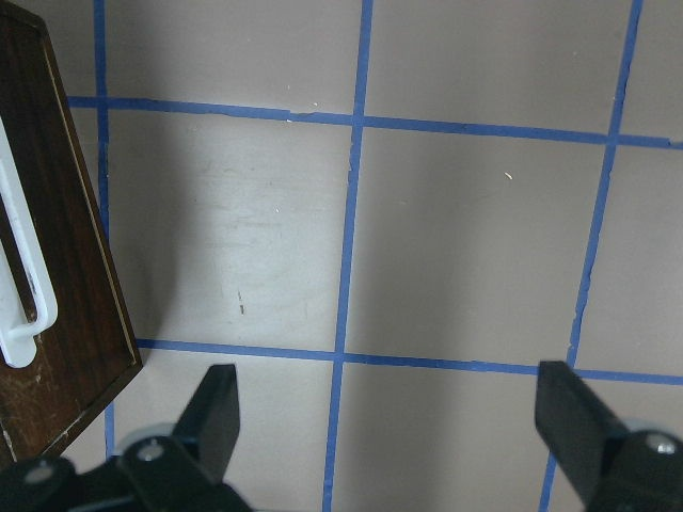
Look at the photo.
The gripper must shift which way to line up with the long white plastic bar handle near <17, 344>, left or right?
left
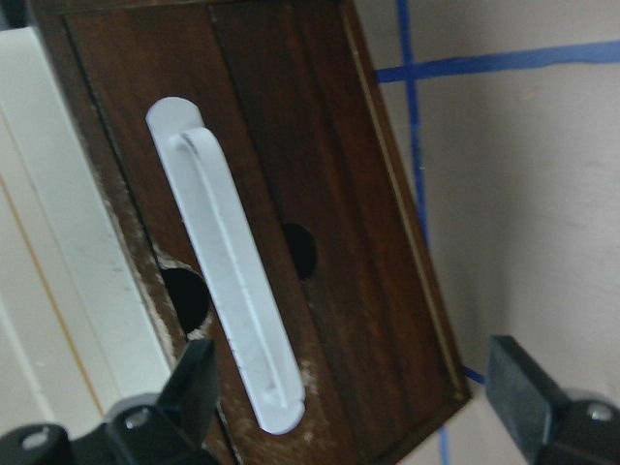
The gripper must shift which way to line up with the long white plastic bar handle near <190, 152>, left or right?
left
